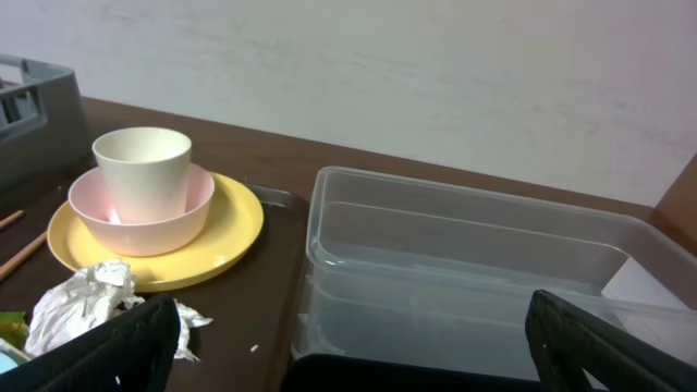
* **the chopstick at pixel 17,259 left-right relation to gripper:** left
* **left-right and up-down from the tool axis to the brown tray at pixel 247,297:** left by 8.3 cm, down by 13.2 cm
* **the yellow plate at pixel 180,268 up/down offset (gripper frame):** down by 11.6 cm
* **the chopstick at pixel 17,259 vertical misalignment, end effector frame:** down by 9.5 cm
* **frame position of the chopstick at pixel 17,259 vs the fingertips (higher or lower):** higher
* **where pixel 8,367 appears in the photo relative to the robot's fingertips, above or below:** below
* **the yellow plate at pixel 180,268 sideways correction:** left by 14.6 cm
